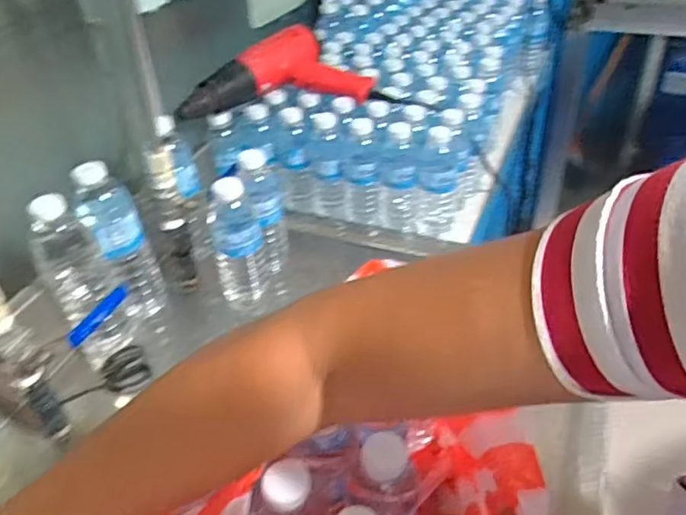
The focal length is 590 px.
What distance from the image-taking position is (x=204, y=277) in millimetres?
812

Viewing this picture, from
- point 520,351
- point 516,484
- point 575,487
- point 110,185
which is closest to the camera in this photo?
point 520,351

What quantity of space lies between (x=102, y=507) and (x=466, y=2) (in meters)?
1.212

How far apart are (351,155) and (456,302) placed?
2.166 ft

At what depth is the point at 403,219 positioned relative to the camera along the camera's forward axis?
901 mm

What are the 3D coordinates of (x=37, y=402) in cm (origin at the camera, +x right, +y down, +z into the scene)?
(-30.1, 14.3, 58.7)

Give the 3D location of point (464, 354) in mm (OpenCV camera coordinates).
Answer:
(56, 45, 273)

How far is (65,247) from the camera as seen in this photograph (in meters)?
0.620

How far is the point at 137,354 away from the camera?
69.4 centimetres

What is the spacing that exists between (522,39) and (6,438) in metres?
1.189

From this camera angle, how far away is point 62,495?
0.313 m

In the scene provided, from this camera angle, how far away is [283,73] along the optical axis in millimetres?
914

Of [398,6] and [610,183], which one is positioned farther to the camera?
[610,183]

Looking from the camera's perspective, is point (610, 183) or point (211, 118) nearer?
point (211, 118)

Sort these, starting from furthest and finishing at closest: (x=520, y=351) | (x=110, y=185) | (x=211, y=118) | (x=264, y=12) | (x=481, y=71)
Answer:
(x=264, y=12), (x=481, y=71), (x=211, y=118), (x=110, y=185), (x=520, y=351)

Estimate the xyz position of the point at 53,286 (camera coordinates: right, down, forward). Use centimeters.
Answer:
(-31.0, 3.1, 63.7)

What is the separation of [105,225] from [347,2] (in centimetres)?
78.0

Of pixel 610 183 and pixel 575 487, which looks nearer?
pixel 575 487

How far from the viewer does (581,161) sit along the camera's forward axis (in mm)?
2244

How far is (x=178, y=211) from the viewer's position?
71.2 cm

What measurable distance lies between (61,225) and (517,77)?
1045 millimetres

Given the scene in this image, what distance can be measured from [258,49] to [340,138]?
0.183 meters

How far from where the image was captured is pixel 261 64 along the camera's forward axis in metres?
0.901
